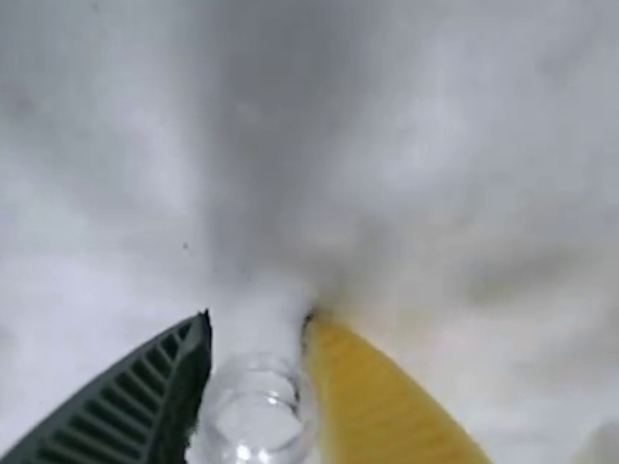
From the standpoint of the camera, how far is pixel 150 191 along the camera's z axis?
0.408 feet

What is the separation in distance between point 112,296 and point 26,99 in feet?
0.18

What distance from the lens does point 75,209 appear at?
0.14 m

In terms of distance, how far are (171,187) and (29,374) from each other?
99mm

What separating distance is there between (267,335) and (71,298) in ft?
0.17

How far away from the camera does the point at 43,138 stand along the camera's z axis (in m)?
0.12

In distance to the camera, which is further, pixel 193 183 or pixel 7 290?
pixel 7 290

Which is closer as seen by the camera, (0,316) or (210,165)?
(210,165)

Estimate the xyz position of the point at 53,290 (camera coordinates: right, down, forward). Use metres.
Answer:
(-0.064, 0.015, 0.160)

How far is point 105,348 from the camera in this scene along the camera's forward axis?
0.17 metres

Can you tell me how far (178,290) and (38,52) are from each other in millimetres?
60

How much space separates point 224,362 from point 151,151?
0.06 m

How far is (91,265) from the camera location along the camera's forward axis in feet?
0.49

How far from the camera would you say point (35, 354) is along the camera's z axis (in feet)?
0.59

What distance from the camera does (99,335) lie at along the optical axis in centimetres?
16.8

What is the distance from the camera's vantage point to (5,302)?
0.549ft

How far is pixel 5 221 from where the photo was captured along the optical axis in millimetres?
147

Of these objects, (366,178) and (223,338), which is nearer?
(366,178)

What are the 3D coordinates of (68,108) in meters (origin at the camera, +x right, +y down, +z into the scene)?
(-0.045, -0.023, 0.117)

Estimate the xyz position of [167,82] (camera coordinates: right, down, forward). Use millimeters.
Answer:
(-24, -25, 106)
